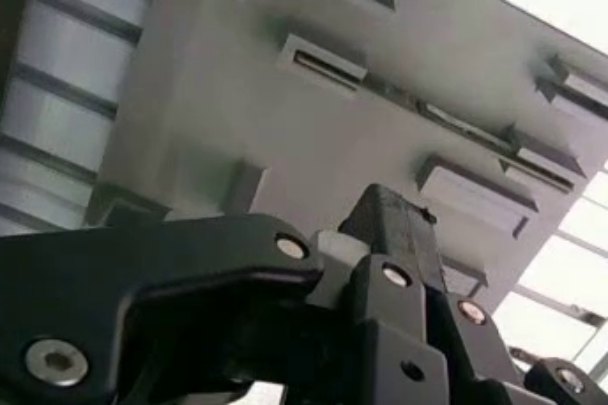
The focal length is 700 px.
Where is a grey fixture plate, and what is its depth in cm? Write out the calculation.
Pixel: (227, 126)
Edges: (148, 12), (561, 218)
Span in pixels = sqrt((561 - 148)^2 + (218 - 12)^2) = 462 px
Physical span: about 21.5 cm
Depth = focal length * physical span / span in pixels = 700 * 21.5 / 462 = 32.6 cm
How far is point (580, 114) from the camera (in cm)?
29.6
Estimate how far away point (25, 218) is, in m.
0.368
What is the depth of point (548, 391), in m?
0.120
